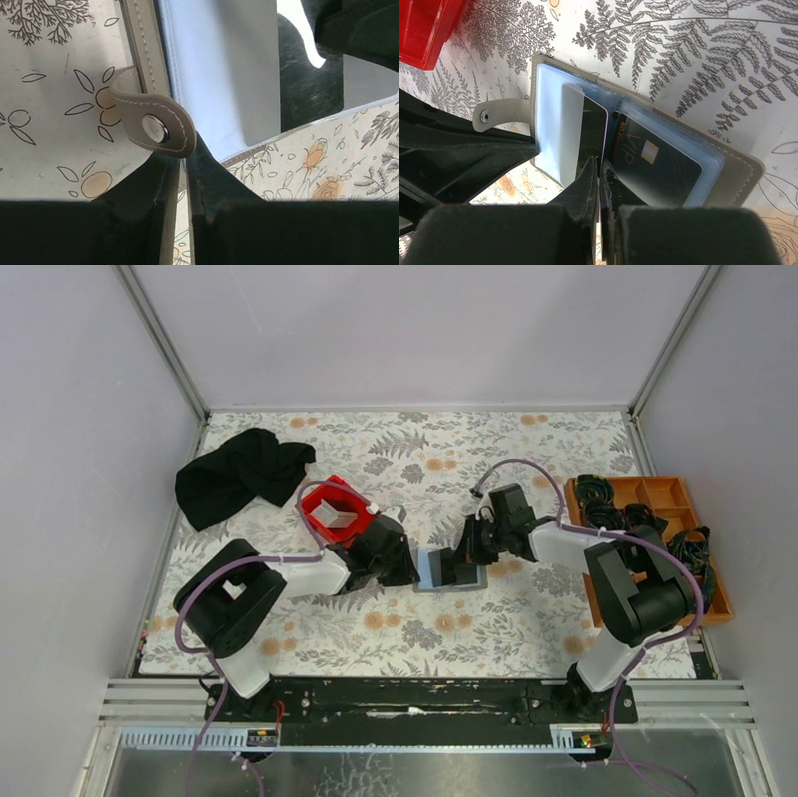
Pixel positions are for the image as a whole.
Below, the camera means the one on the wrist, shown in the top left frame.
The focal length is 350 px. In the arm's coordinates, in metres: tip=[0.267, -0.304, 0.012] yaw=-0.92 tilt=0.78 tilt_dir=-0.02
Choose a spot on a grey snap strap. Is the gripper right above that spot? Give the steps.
Grey snap strap: pixel (155, 124)
Spot straight below the gripper: (176, 130)
Error right in the image ≈ -0.019 m
Error up in the image ≈ 0.015 m
Image right, in the arm's axes = (cos(yaw), sin(yaw)) = (cos(-0.92), sin(-0.92)) = (0.606, -0.796)
Image up, in the arm's axes = (-sin(yaw), cos(yaw)) = (0.796, 0.606)
Move = error right · image right + error up · image up = -0.019 · (0.606, -0.796) + 0.015 · (0.796, 0.606) = (0.000, 0.024) m
Goal = tip + move = (0.267, -0.304) + (0.000, 0.024) = (0.267, -0.280) m
Length of the move = √(0.000² + 0.024²) = 0.024 m
Lined up (within 0.02 m)? 0.024 ≥ 0.02, so no
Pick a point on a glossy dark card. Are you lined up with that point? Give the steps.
Glossy dark card: pixel (306, 67)
Spot straight below the gripper: (176, 130)
Error right in the image ≈ 0.062 m
Error up in the image ≈ 0.025 m
Image right, in the arm's axes = (cos(yaw), sin(yaw)) = (cos(-0.92), sin(-0.92)) = (0.606, -0.796)
Image up, in the arm's axes = (-sin(yaw), cos(yaw)) = (0.796, 0.606)
Move = error right · image right + error up · image up = 0.062 · (0.606, -0.796) + 0.025 · (0.796, 0.606) = (0.057, -0.034) m
Goal = tip + move = (0.267, -0.304) + (0.057, -0.034) = (0.324, -0.338) m
Length of the move = √(0.057² + (-0.034)²) = 0.066 m
Lined up (within 0.02 m)? 0.066 ≥ 0.02, so no
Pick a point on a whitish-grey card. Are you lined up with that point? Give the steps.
Whitish-grey card: pixel (249, 46)
Spot straight below the gripper: (176, 130)
Error right in the image ≈ 0.029 m
Error up in the image ≈ 0.037 m
Image right, in the arm's axes = (cos(yaw), sin(yaw)) = (cos(-0.92), sin(-0.92)) = (0.606, -0.796)
Image up, in the arm's axes = (-sin(yaw), cos(yaw)) = (0.796, 0.606)
Move = error right · image right + error up · image up = 0.029 · (0.606, -0.796) + 0.037 · (0.796, 0.606) = (0.047, -0.001) m
Goal = tip + move = (0.267, -0.304) + (0.047, -0.001) = (0.314, -0.305) m
Length of the move = √(0.047² + (-0.001)²) = 0.047 m
Lined up (within 0.02 m)? 0.047 ≥ 0.02, so no
